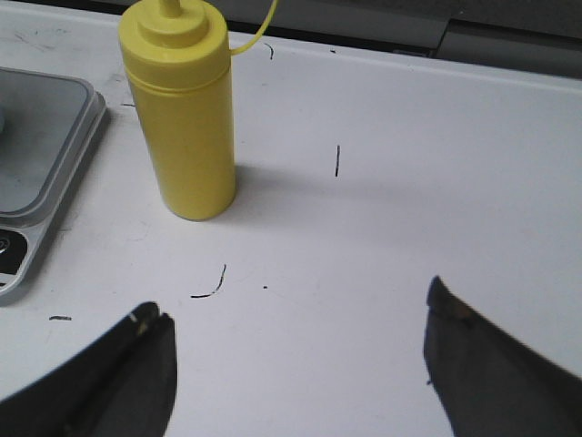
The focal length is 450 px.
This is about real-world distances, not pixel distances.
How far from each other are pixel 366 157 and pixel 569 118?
0.233 metres

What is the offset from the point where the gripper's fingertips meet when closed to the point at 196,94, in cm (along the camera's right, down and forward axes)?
(-5.6, -9.7, 14.3)

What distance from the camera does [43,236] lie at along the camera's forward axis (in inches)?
13.26

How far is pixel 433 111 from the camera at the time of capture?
1.536ft

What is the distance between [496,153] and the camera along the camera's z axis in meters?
0.443

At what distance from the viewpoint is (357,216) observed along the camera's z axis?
15.35 inches

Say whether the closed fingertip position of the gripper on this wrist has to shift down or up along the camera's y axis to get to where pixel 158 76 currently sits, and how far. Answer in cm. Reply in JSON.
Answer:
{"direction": "up", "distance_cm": 10.4}

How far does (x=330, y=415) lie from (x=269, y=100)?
0.297 metres

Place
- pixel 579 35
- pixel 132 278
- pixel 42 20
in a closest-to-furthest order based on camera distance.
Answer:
pixel 132 278, pixel 579 35, pixel 42 20

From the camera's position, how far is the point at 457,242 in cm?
38.3

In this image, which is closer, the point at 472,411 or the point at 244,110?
the point at 472,411

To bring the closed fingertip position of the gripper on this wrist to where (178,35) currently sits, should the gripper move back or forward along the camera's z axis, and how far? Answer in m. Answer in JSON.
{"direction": "forward", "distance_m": 0.121}

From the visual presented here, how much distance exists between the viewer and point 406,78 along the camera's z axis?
0.492m

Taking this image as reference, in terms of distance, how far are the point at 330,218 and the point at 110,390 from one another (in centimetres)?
31.4

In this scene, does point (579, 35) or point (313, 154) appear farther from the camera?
point (579, 35)

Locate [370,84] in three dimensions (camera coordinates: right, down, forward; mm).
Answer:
(89, -133, 483)

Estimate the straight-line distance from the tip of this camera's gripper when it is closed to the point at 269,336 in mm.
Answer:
220

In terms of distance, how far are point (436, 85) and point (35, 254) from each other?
1.366 ft

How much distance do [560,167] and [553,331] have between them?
17.5 centimetres

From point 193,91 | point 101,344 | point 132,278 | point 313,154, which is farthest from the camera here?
point 313,154

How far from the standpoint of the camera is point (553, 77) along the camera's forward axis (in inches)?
20.04

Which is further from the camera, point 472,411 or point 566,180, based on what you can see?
point 566,180

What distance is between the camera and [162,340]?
0.107 m

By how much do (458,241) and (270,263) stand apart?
0.162 meters

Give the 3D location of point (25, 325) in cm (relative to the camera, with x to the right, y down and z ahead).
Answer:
(-18.4, 8.2, 31.6)

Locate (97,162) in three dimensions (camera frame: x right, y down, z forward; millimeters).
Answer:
(-168, -40, 396)

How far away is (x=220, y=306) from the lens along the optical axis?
0.336 meters
